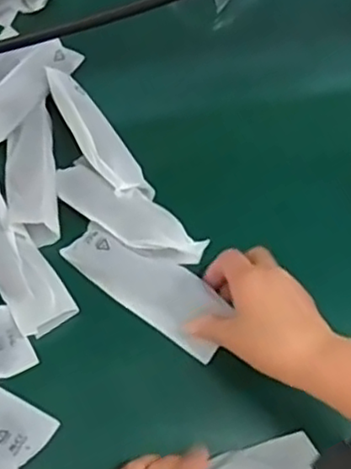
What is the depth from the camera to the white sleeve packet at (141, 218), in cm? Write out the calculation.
Edges: (58, 170), (199, 262)
True size across the view ≈ 14.7 cm
Size in pixels = √((199 − 58)² + (262 − 170)²) = 168 px
Focal length ≈ 660 px
Depth = focal length × true size ÷ size in pixels = 660 × 14.7 ÷ 168 = 57.8 cm
